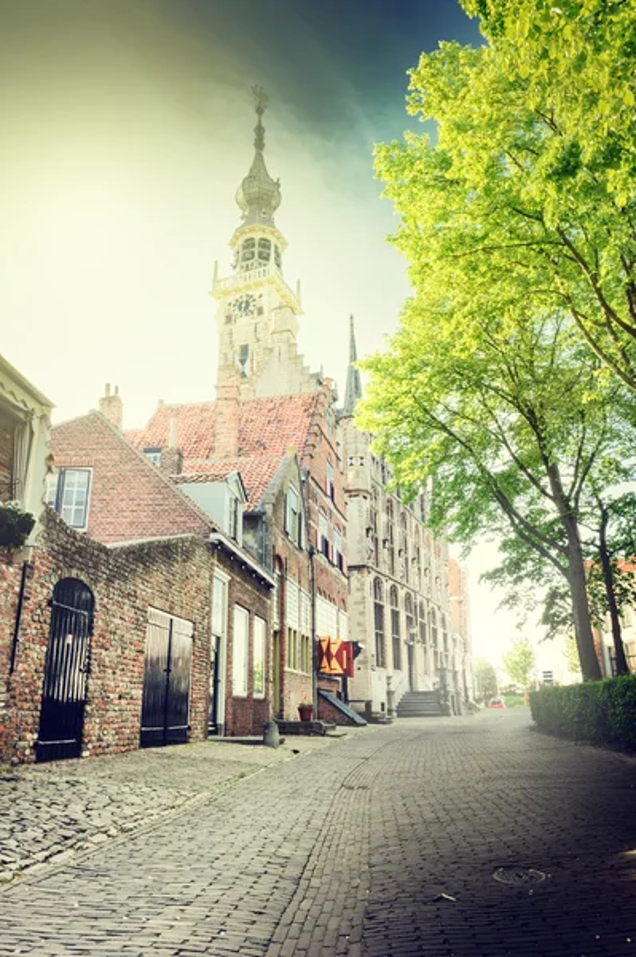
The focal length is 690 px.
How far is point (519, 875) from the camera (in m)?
4.961
